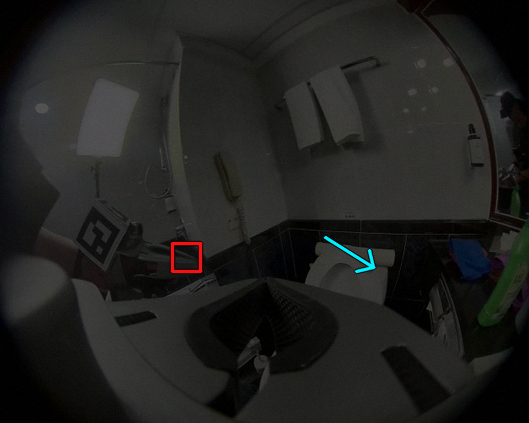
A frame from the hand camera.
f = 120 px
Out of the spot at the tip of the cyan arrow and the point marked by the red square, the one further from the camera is the spot at the tip of the cyan arrow.
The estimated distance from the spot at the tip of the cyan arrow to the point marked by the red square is 0.57 m.
